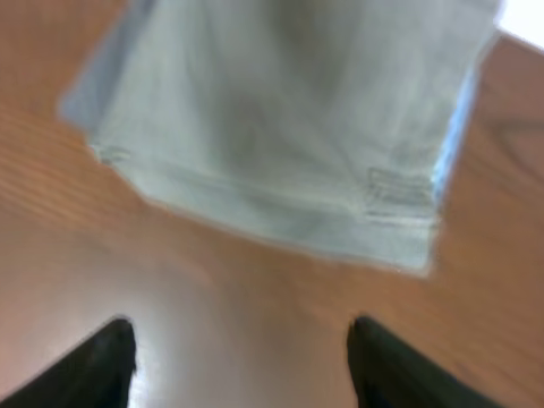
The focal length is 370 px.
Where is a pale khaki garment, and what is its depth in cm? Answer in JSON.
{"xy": [265, 108], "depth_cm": 29.5}
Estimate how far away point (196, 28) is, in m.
0.294
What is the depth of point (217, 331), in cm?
32.9
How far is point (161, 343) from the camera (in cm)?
32.3
